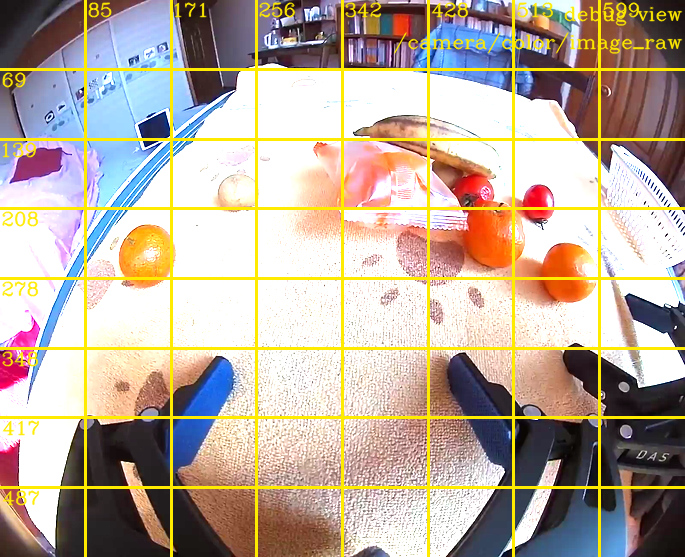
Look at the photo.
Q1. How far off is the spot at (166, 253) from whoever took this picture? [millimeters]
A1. 132

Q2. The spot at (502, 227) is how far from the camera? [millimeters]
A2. 117

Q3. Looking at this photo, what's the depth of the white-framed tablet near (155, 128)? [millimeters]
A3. 907

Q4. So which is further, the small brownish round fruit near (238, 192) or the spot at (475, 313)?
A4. small brownish round fruit near (238, 192)

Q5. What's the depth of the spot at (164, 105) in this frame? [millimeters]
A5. 2179

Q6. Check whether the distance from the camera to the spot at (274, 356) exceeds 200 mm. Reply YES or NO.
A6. NO.

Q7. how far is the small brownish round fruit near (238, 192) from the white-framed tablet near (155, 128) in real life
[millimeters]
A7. 1351

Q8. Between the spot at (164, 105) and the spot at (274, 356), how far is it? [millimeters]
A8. 3744

